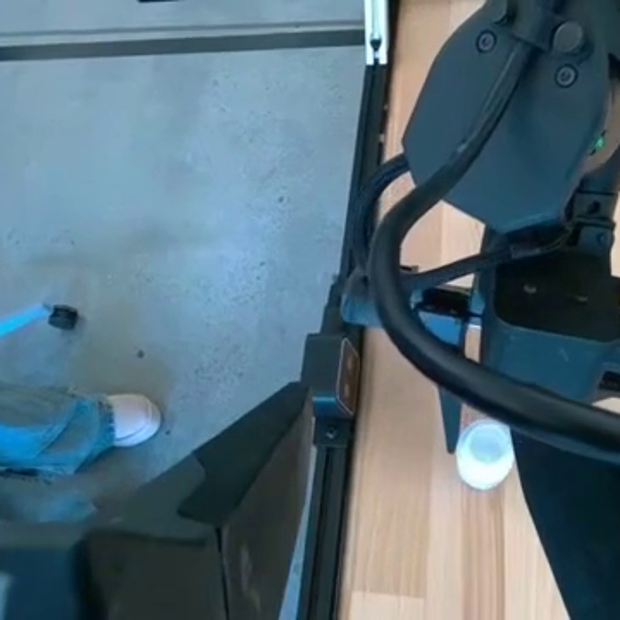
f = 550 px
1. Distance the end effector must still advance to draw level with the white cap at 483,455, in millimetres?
About 160 millimetres along the axis.
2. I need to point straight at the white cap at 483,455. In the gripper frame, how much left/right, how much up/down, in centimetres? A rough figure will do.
The gripper should go 5 centimetres right and 13 centimetres down.
